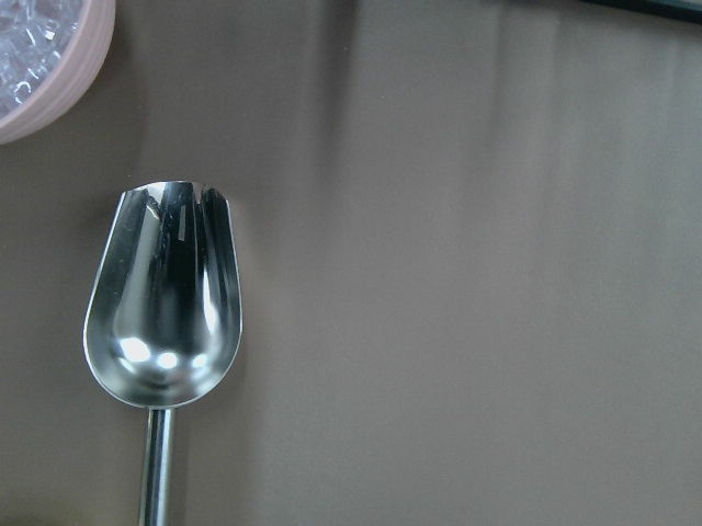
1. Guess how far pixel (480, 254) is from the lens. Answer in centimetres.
35.3 centimetres
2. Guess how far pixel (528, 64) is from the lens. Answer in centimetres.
34.6 centimetres
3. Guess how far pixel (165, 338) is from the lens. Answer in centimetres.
31.7 centimetres
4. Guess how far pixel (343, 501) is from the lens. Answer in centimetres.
36.0 centimetres
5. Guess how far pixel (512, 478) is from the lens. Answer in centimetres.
36.3 centimetres
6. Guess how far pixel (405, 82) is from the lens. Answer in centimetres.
34.4 centimetres
